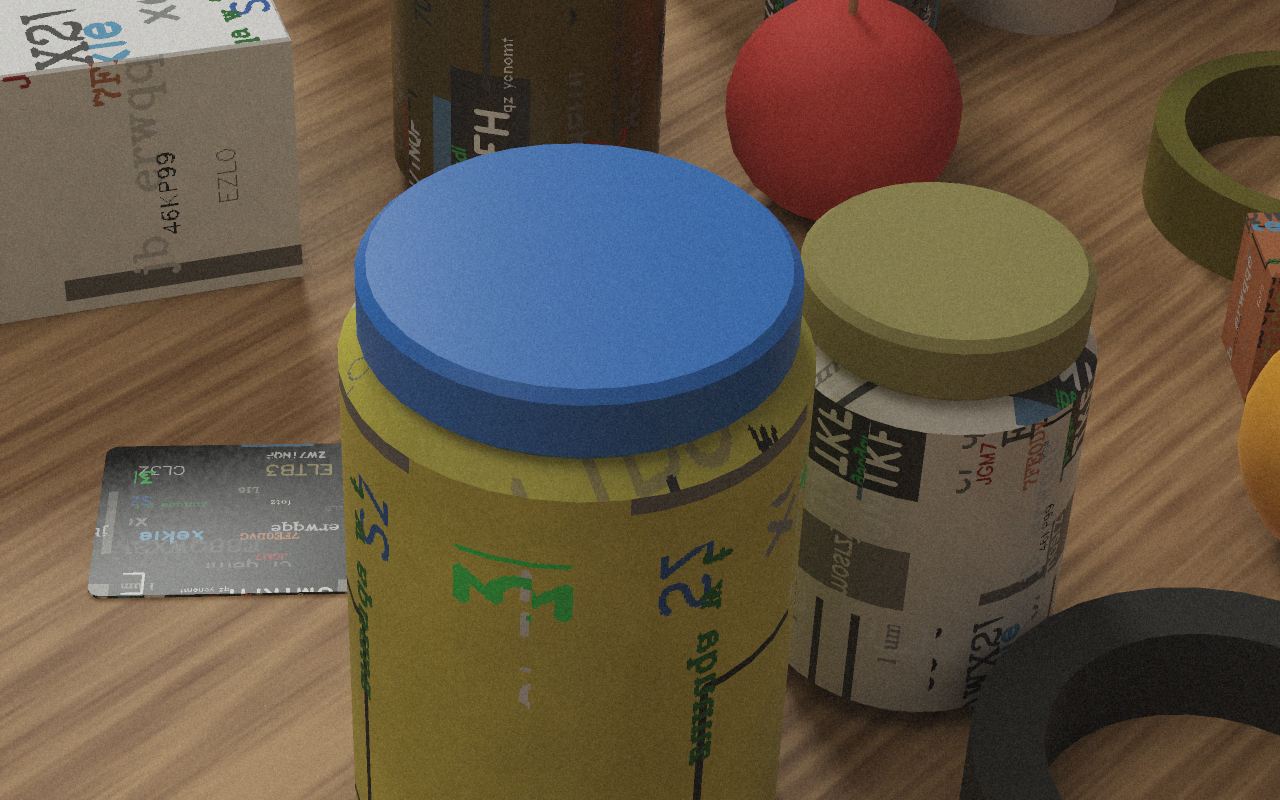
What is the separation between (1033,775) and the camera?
1.770ft

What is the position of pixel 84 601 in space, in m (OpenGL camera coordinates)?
(-0.125, -0.045, -0.605)

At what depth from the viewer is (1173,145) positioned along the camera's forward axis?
731 mm

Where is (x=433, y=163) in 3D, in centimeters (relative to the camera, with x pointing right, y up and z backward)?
(-5.6, 6.4, -72.2)

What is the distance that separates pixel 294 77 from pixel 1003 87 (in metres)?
0.210

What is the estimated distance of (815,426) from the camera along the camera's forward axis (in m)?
0.547

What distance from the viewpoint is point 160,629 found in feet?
1.965

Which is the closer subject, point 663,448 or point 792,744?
point 663,448

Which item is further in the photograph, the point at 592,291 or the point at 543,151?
the point at 543,151

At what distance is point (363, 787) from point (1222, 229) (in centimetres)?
30.5

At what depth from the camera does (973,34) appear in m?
0.823

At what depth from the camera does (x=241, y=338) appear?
68.6 cm

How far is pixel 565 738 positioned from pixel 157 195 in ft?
0.808

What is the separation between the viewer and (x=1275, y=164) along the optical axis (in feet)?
2.527

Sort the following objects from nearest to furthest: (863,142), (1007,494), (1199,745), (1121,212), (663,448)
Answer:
1. (663,448)
2. (1007,494)
3. (1199,745)
4. (863,142)
5. (1121,212)

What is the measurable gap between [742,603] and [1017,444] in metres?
0.082

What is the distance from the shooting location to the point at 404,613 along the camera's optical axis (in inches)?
19.12
